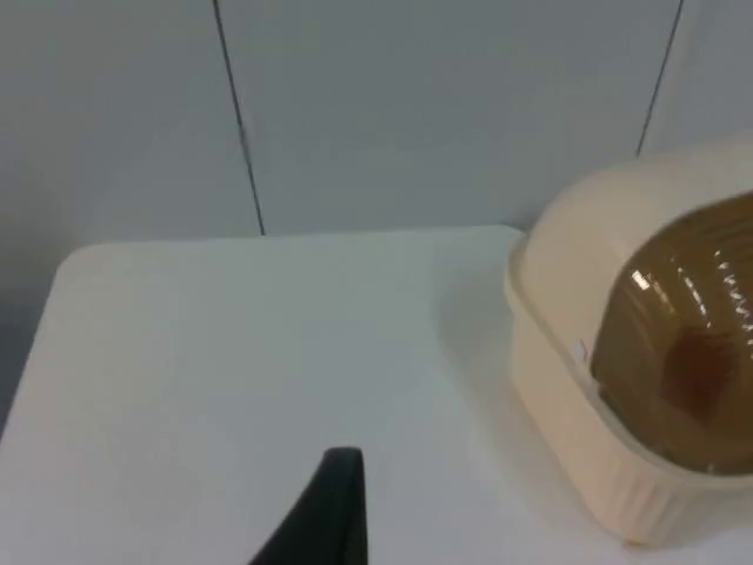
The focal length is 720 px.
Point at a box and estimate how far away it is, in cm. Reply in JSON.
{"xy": [564, 413], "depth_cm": 54.4}
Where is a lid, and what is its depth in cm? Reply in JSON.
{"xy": [694, 341], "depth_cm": 43.8}
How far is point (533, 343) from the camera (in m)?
0.557
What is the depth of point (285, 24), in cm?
62.0
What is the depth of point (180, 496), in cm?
57.7
